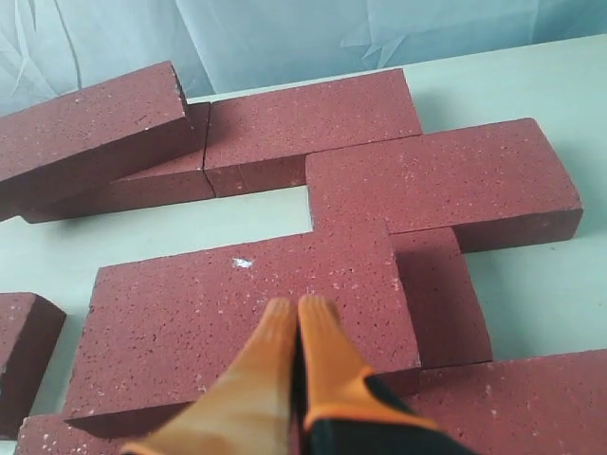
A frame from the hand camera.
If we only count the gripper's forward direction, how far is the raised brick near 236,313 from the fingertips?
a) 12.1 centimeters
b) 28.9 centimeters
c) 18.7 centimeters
c
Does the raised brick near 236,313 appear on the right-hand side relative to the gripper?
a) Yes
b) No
b
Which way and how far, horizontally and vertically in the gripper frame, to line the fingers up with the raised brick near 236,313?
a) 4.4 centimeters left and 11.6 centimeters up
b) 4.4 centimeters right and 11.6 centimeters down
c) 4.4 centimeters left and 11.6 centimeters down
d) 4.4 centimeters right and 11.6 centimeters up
c
